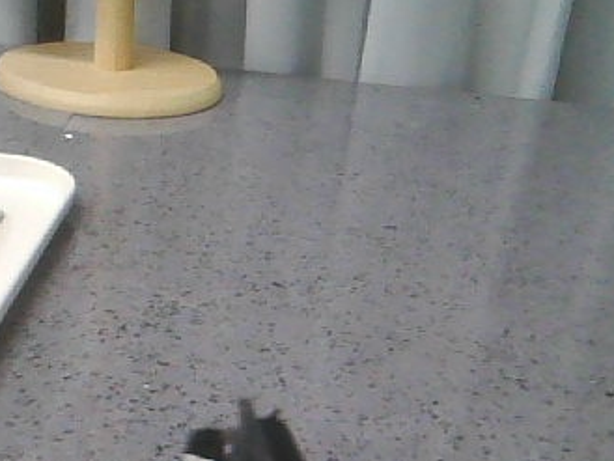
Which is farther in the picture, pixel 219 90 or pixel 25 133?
pixel 219 90

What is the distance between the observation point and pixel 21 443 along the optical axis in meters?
0.254

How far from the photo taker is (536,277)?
405 millimetres

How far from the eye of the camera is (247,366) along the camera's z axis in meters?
0.307

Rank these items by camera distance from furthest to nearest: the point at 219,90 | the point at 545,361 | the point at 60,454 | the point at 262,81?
the point at 262,81, the point at 219,90, the point at 545,361, the point at 60,454

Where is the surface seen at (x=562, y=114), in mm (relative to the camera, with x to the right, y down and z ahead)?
(180, -82, 676)

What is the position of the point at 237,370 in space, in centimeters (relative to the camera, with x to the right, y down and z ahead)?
(-2.3, 4.7, 30.4)

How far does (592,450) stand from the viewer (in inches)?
11.43

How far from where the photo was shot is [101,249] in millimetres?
375

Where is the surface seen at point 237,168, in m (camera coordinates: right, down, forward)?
(-0.037, -0.033, 0.488)

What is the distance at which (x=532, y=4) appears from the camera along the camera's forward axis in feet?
2.234

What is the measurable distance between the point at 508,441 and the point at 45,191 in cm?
23.5

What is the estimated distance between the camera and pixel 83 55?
24.50 inches

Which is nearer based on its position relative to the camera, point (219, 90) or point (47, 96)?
point (47, 96)

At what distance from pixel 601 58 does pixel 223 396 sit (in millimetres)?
518

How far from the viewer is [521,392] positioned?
0.316 metres

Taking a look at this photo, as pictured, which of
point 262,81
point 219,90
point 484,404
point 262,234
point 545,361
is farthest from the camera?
point 262,81

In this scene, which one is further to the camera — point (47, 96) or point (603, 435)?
point (47, 96)

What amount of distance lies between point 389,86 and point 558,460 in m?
0.442

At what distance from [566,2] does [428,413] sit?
0.459 meters

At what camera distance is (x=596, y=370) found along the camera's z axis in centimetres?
33.6

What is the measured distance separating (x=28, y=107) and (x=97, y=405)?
0.312 metres

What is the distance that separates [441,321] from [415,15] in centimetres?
37.3
